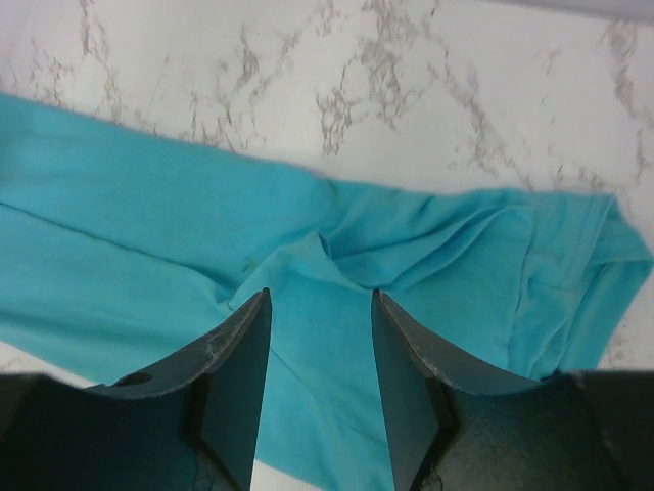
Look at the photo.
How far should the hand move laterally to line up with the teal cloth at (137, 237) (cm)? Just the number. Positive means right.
-13.9
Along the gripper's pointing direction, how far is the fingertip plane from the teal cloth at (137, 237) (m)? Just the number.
0.120
